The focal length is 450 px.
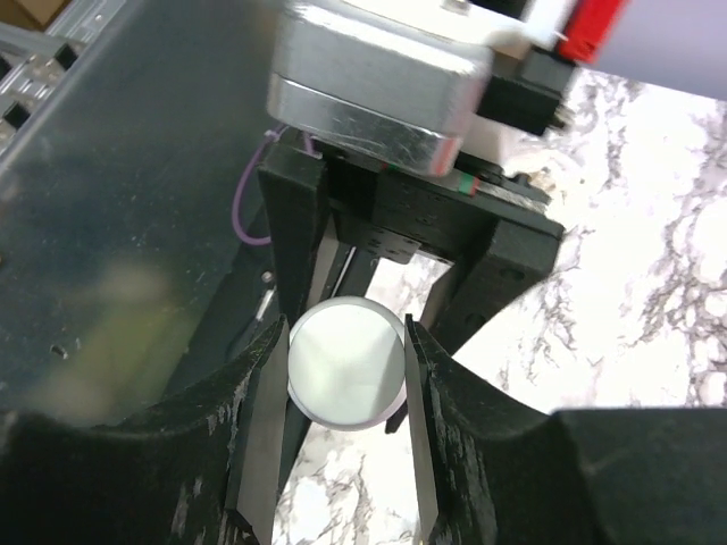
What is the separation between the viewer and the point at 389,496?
1.388ft

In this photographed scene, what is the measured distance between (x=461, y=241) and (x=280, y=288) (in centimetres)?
7.5

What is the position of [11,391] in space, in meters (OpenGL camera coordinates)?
(-0.385, -0.126, -0.478)

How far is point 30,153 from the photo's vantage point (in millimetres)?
601

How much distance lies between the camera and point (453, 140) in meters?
0.09

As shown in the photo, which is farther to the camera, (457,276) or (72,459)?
(457,276)

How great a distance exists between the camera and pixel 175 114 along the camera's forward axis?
0.61 metres

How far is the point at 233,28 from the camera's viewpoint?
2.185 ft

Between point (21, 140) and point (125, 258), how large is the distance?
0.869 feet

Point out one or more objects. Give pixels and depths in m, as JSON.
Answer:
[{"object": "cap", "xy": [347, 363], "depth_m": 0.144}]

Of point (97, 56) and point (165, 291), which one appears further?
point (97, 56)

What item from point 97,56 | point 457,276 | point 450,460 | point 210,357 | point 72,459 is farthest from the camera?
point 97,56

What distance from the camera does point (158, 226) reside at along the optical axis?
1.785 ft

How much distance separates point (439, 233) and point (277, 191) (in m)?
0.06

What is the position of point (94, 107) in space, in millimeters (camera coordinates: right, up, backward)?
(-385, 238, -625)

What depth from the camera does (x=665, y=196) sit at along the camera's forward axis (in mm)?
526

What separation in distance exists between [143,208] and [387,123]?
551 mm

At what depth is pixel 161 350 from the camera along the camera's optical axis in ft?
1.59
